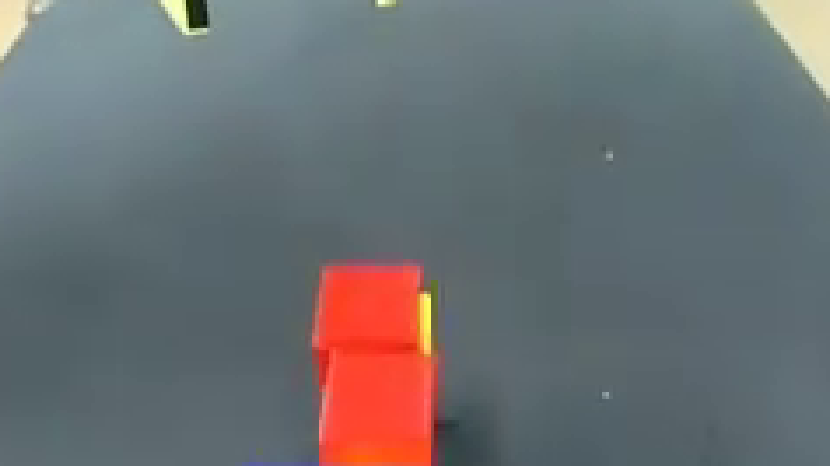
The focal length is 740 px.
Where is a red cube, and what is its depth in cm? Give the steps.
Location: (369, 299)
Edges: (313, 325), (418, 325)
Size in the image = 418 - 313 = 105 px
Physical size ≈ 3.1 cm
Depth = focal length · physical size / size in the image = 740 · 3.1 / 105 = 21.8 cm
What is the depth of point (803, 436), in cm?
29.0
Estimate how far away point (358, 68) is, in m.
0.526
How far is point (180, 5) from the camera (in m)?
0.316
